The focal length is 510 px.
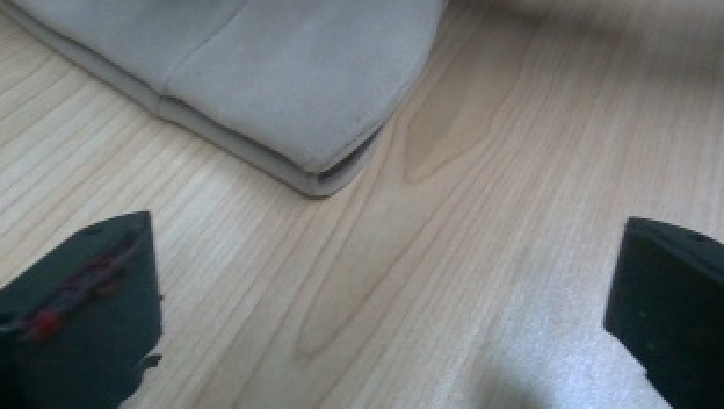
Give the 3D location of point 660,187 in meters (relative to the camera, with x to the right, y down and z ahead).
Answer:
(0.087, -0.005, 0.151)

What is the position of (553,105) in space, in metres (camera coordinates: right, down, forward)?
(0.062, -0.032, 0.169)

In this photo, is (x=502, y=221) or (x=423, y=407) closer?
(x=423, y=407)

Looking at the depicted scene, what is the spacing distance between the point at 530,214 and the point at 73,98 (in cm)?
14.4

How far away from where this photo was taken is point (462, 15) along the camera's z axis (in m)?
0.20

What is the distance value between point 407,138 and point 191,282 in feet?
0.25

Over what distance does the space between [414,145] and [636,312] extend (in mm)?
82

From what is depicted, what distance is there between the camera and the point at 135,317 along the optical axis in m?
0.08

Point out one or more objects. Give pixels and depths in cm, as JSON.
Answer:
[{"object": "tan glove", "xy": [307, 47], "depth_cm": 16.1}]

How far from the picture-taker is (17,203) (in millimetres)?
131

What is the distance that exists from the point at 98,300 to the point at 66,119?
107 mm

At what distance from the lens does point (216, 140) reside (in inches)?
5.83

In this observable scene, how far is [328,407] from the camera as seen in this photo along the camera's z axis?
10.6cm

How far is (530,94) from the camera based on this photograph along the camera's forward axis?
0.17m

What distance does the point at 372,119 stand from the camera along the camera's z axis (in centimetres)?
14.8

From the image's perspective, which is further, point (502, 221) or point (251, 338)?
point (502, 221)

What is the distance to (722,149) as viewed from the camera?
0.16 metres
